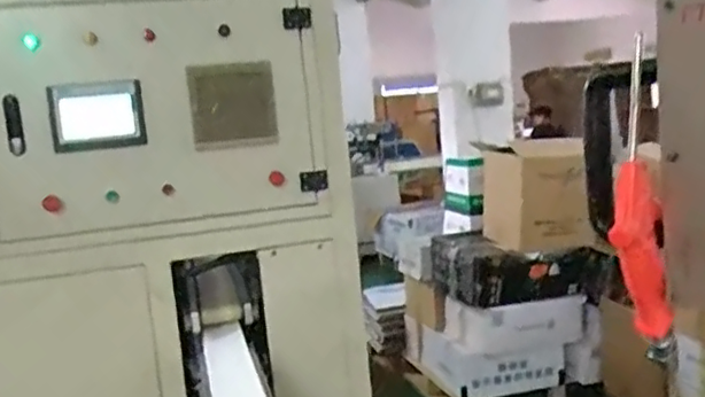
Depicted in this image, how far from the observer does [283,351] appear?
1.694 m

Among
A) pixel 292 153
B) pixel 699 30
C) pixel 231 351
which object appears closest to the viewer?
pixel 699 30

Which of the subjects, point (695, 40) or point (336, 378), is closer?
point (695, 40)

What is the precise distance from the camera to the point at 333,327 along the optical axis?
1.718 meters

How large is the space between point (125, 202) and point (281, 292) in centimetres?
44.6

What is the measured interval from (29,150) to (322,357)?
833mm

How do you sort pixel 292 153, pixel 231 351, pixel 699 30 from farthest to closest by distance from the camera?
pixel 292 153, pixel 231 351, pixel 699 30

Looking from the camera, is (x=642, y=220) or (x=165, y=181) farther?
(x=165, y=181)

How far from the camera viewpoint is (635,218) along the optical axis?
46.9 centimetres

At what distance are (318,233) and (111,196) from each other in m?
0.508

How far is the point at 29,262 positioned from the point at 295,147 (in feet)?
2.338

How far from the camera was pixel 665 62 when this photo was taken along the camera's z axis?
0.475m

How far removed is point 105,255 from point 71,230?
102mm

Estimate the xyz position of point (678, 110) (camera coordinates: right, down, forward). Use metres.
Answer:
(0.222, -0.060, 0.473)

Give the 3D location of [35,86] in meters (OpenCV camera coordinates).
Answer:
(-0.725, -0.256, 1.581)

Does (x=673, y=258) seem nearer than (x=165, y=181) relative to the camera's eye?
Yes

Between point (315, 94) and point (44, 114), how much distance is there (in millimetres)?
636

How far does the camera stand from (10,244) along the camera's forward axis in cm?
165.2

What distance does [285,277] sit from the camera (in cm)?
173.5

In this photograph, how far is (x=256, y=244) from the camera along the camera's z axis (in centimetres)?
178.1

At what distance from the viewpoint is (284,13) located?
5.488 feet

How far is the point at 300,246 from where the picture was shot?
176.4cm

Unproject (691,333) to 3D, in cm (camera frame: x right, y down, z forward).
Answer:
(122.8, 48.8, 250.4)
